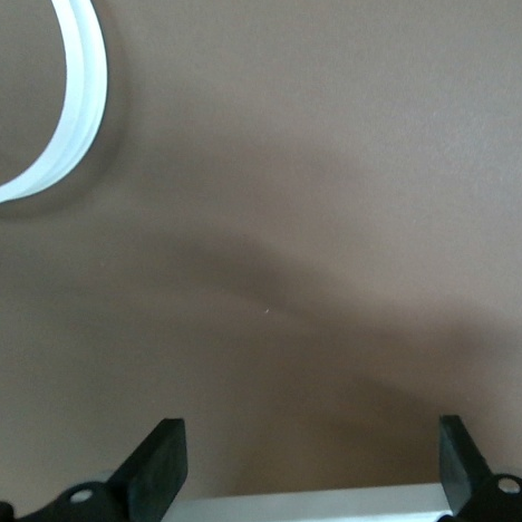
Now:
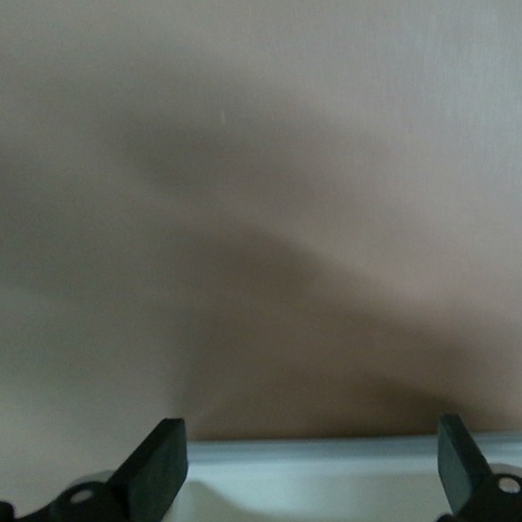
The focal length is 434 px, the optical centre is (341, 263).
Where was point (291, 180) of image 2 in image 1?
[318, 357]
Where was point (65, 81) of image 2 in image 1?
[138, 286]
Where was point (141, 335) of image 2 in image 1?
hidden
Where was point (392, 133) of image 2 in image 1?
[399, 323]
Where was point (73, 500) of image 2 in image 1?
on the gripper
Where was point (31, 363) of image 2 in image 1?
hidden
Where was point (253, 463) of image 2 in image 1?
out of view
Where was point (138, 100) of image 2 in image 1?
[197, 300]
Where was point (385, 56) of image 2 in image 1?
[395, 271]
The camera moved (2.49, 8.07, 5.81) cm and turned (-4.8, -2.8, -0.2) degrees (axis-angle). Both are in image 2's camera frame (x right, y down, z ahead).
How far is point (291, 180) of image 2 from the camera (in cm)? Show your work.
Match in image 1: (318, 357)
Lens distortion: small
With the camera's turn undone = (318, 357) rotated by (4.8, 2.8, 0.2) degrees = (339, 319)
Disparity in y = 319 - 180 = 139 px
Pixels from centre = 319 - 263 = 56 px
Depth = (focal length * move down - pixels from centre * move ahead) / disparity = (434 * 8.07 - 56 * 5.81) / 139 = (3502.38 - 325.36) / 139 = 3177.02 / 139 = 22.9 cm
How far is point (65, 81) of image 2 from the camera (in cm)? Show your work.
Match in image 1: (138, 286)
Lens distortion: small
With the camera's turn undone = (138, 286) rotated by (4.8, 2.8, 0.2) degrees = (163, 249)
Disparity in y = 249 - 81 = 168 px
Pixels from centre = 249 - 263 = -14 px
Depth = (focal length * move down - pixels from centre * move ahead) / disparity = (434 * 8.07 - (-14) * 5.81) / 168 = (3502.38 - (-81.34)) / 168 = 3583.72 / 168 = 21.3 cm
